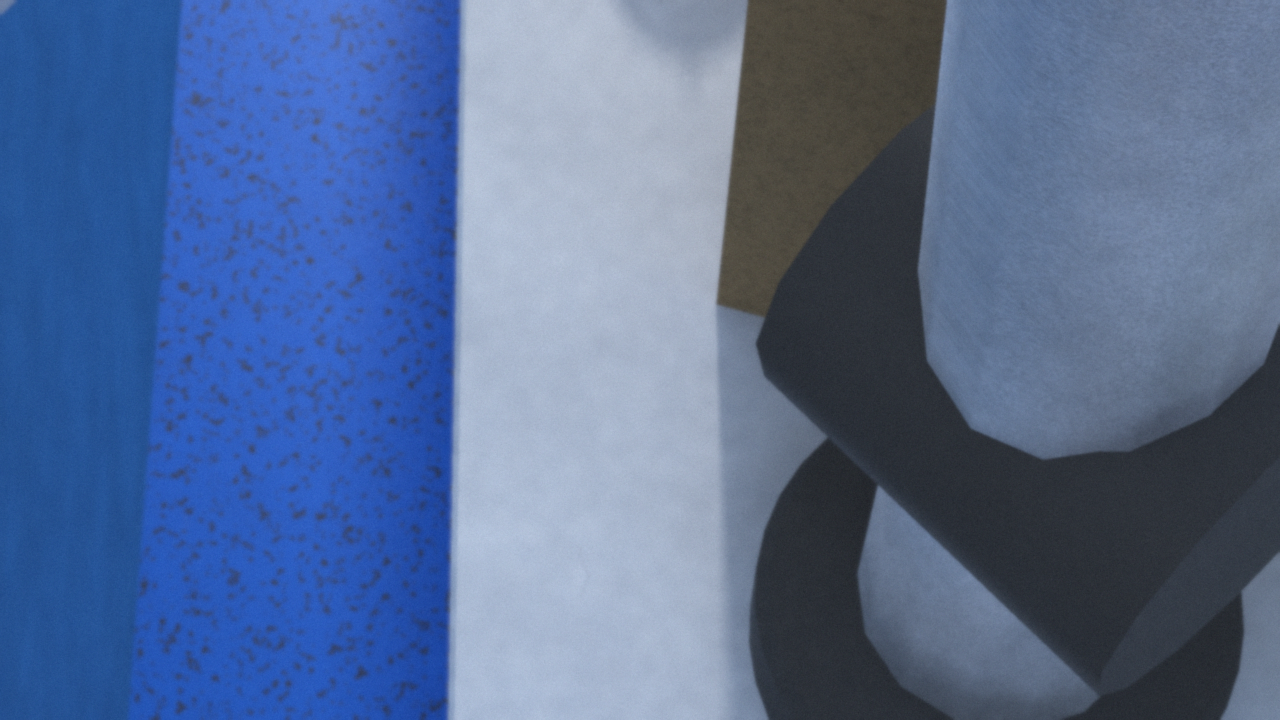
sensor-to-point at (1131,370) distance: 0.60 meters
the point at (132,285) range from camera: 1.58 meters
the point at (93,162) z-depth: 1.45 meters
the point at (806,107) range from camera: 0.79 meters
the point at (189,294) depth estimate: 1.70 meters
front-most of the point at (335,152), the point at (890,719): the point at (890,719)
